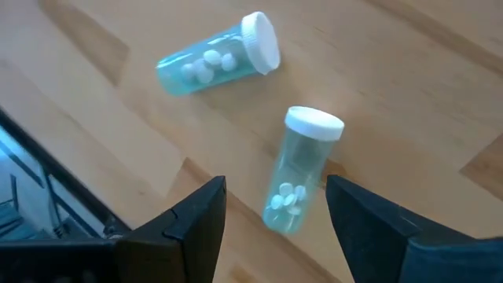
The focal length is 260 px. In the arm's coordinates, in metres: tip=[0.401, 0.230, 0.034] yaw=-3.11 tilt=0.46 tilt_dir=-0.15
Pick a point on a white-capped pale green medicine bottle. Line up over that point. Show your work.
White-capped pale green medicine bottle: pixel (315, 128)
Going straight down, the gripper lands at: (296, 169)
Error right in the image ~ 0.010 m
Error up in the image ~ 0.023 m
Image right, in the arm's axes = (cos(yaw), sin(yaw)) = (cos(-3.11), sin(-3.11)) = (-1.000, -0.032)
Image up, in the arm's axes = (-sin(yaw), cos(yaw)) = (0.032, -1.000)
Move = error right * image right + error up * image up = 0.010 * (-1.000, -0.032) + 0.023 * (0.032, -1.000) = (-0.009, -0.023) m
Target = tip + move = (0.401, 0.230) + (-0.009, -0.023) = (0.392, 0.207) m
Length of the move = sqrt((-0.009)**2 + (-0.023)**2) = 0.025 m
Already lined up (within 0.02 m)? 0.025 >= 0.02, so no
